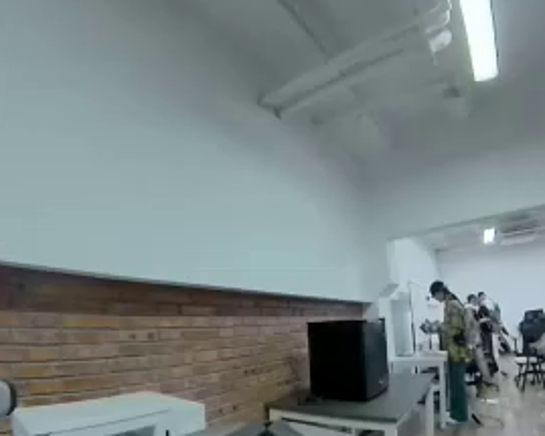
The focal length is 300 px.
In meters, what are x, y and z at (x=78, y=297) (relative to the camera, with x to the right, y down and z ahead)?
(-0.753, 0.284, 1.037)

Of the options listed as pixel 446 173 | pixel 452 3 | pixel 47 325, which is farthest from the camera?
pixel 446 173

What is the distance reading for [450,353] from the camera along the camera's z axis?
112.38 inches

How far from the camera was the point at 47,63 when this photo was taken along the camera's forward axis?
1006 mm

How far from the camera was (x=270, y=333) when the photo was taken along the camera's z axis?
188.9 centimetres

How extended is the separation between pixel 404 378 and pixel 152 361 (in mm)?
1917

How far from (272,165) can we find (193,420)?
67.19 inches

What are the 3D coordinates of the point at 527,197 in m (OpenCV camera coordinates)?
(2.453, -0.276, 2.464)

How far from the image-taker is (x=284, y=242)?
2.040 metres

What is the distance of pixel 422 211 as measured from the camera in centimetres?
312.2

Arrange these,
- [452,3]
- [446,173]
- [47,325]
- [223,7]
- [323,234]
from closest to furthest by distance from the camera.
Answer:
[47,325]
[452,3]
[223,7]
[323,234]
[446,173]

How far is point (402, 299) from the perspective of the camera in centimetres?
373.4

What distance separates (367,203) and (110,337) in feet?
10.168

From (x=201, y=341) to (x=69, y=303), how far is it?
0.678m

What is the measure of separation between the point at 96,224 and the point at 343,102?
2444 millimetres

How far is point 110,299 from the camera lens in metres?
1.139

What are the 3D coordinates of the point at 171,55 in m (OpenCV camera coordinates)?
(-0.551, -0.903, 1.587)

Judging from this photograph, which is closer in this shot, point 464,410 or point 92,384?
point 92,384

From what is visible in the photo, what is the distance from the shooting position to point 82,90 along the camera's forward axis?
3.669 ft

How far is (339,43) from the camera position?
7.661 feet

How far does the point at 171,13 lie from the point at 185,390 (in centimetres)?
208.7

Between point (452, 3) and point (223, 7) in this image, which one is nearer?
point (452, 3)

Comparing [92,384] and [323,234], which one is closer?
[92,384]
